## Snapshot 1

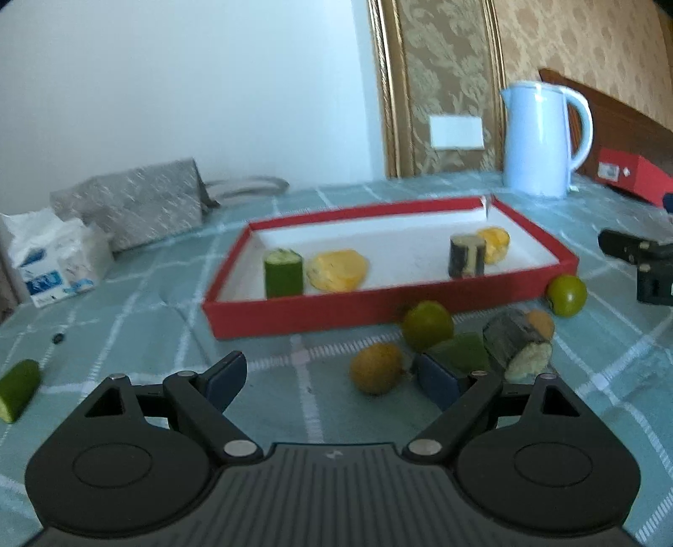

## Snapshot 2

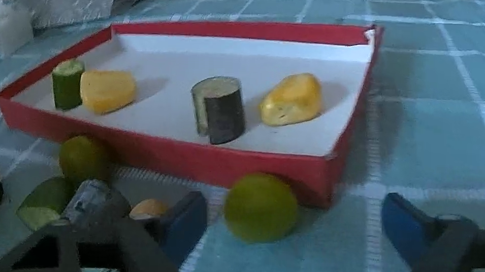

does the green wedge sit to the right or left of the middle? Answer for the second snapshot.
Left.
